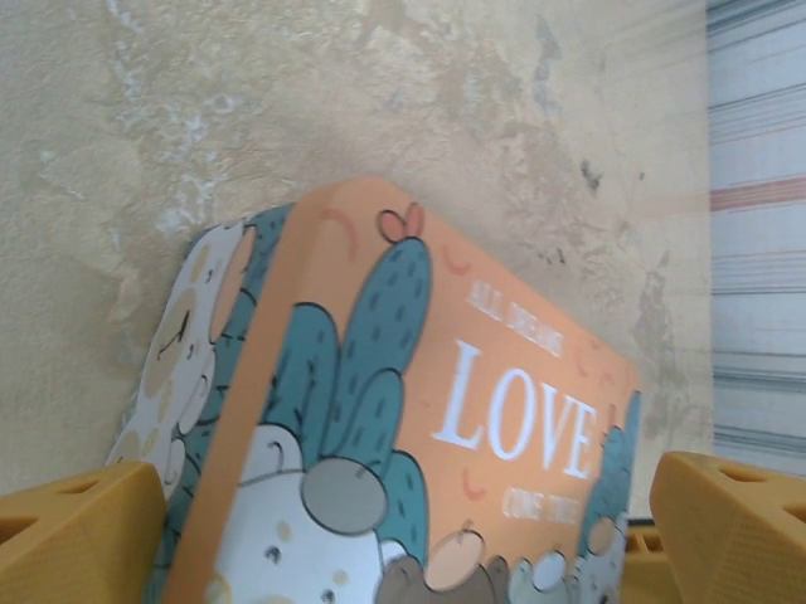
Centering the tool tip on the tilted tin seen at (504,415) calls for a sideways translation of 0.03 meters right.
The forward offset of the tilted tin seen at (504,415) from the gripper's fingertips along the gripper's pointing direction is 0.04 meters.
